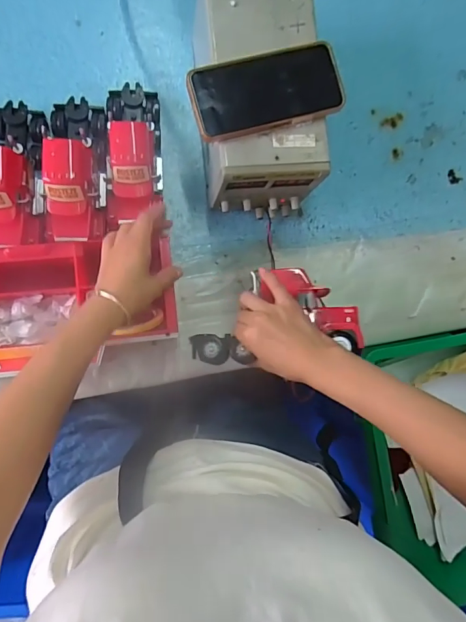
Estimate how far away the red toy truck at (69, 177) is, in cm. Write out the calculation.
Opposite edges: (73, 96), (73, 241)
Physical span across the line of sight ≈ 18.4 cm
Span in the image = 241 − 96 = 145 px
Focal length ≈ 420 px
Distance = focal length × physical span / span in the image = 420 × 18.4 / 145 = 53.3 cm
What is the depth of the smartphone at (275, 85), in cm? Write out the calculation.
Opposite edges: (192, 108), (339, 75)
Physical span across the line of sight ≈ 16.4 cm
Span in the image = √((339 − 192)² + (108 − 75)²) = 151 px
Distance = focal length × physical span / span in the image = 420 × 16.4 / 151 = 45.6 cm
